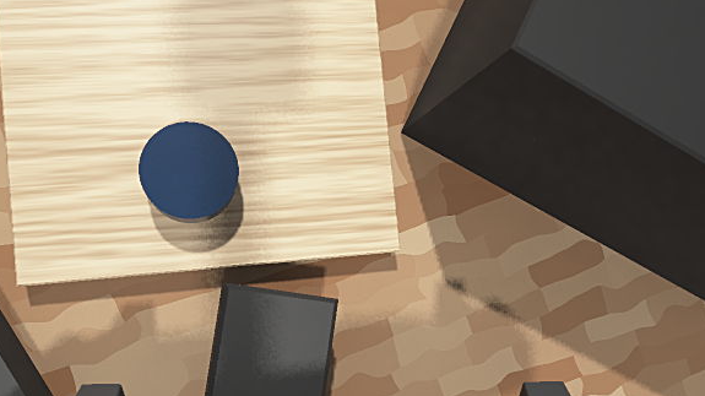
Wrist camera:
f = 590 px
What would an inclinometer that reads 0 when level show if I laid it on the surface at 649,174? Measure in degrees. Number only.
90
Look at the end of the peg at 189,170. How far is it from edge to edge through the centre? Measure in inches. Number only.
1.1
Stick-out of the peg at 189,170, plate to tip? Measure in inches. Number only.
0.5
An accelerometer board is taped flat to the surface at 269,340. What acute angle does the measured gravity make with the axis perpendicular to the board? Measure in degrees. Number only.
0
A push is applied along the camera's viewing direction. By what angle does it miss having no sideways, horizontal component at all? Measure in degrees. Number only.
16
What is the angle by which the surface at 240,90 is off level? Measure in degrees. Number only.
0
